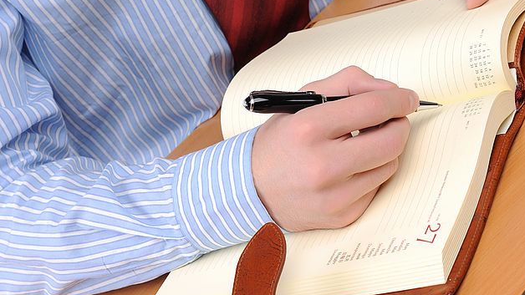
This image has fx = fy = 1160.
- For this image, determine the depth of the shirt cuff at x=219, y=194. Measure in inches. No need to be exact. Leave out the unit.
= 30
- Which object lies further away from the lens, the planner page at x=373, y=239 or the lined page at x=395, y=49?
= lined page
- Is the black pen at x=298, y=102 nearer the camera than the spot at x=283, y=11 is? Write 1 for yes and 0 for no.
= 1
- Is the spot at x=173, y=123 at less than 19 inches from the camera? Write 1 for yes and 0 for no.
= 0
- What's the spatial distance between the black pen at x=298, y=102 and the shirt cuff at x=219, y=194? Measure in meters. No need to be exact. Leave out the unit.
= 0.08
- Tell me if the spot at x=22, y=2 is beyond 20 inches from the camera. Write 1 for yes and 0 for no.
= 1
